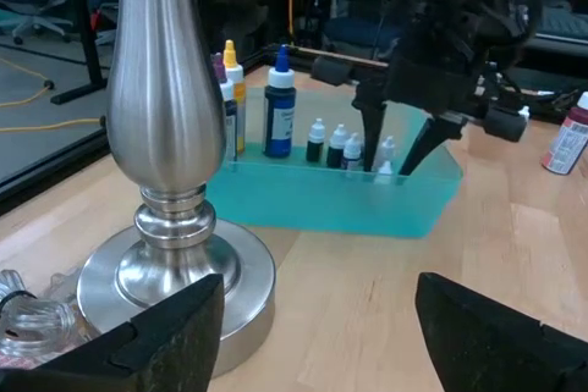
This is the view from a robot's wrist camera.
> Quick one: the green tray or the tall blue bottle @ <280, 89>, which is farther out from the camera?
tall blue bottle
> Looking at the tall blue bottle @ <280, 89>, how wide is it in mm?
33
> Estimate the physical length of the tall blue bottle @ <280, 89> from the picture. In mm, please.
116
